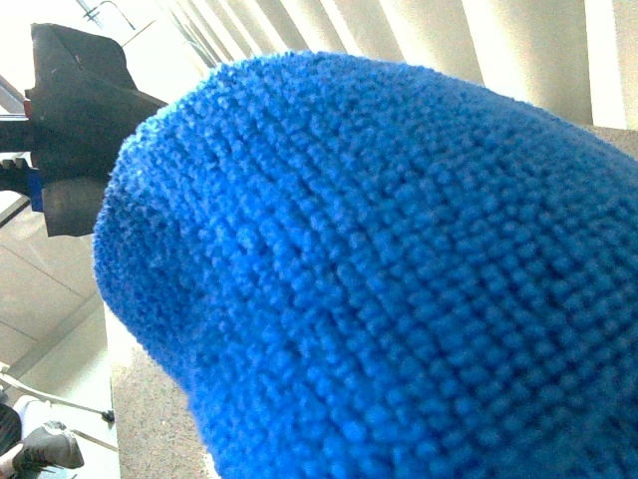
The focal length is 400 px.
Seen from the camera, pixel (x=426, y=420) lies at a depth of two inches.
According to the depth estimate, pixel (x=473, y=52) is twenty inches from the camera.
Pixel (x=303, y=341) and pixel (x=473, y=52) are twenty-two inches apart.
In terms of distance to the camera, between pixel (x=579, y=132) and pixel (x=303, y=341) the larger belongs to pixel (x=579, y=132).
